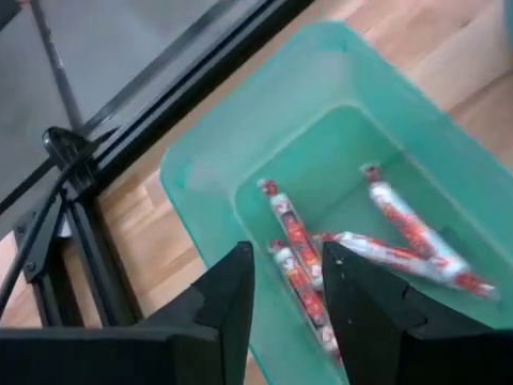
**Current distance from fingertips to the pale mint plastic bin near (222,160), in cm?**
It's 13 cm.

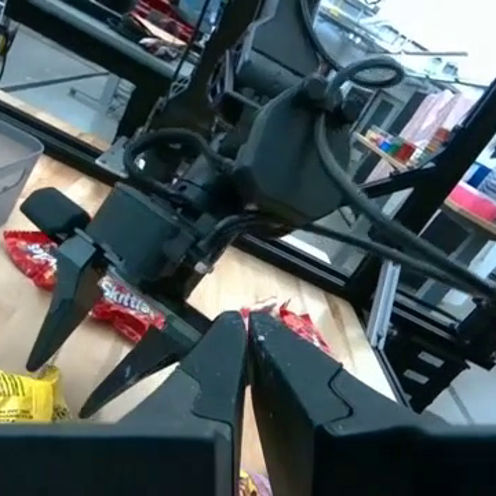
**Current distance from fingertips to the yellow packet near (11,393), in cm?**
It's 19 cm.

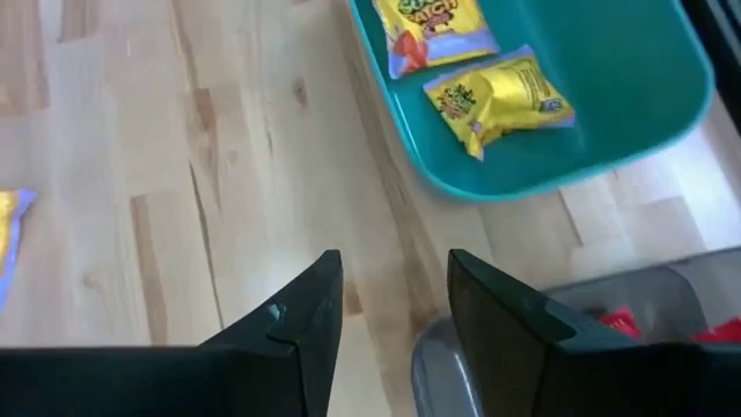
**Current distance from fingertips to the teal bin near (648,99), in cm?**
It's 18 cm.

